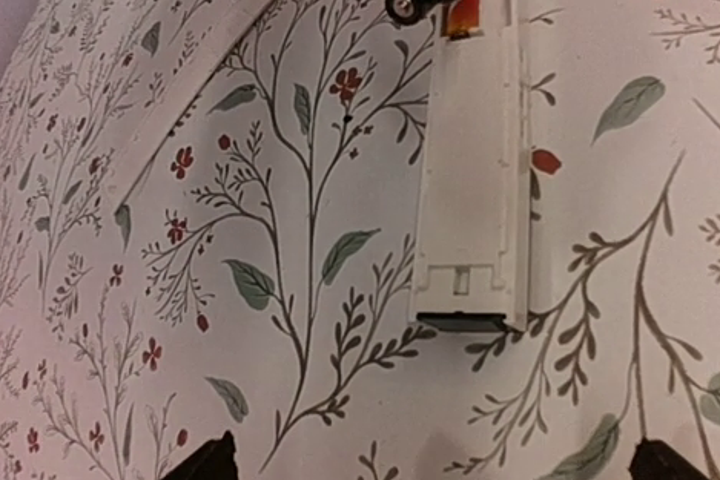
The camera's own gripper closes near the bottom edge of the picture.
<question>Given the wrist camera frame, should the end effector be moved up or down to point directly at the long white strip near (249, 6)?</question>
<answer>Up.</answer>
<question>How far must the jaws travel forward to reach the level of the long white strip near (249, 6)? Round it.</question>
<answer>~21 cm.</answer>
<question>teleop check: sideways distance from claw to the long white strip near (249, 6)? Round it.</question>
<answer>Left by 10 cm.</answer>
